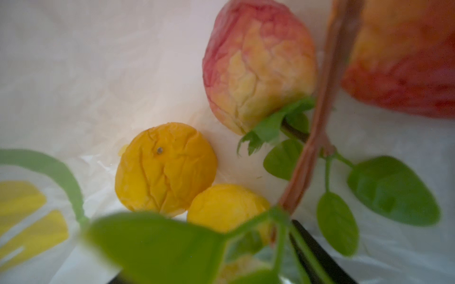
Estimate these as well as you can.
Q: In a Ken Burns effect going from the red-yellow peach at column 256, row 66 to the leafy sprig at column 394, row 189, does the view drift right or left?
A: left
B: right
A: B
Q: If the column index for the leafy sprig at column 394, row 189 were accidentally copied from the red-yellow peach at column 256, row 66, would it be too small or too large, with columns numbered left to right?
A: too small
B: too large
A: A
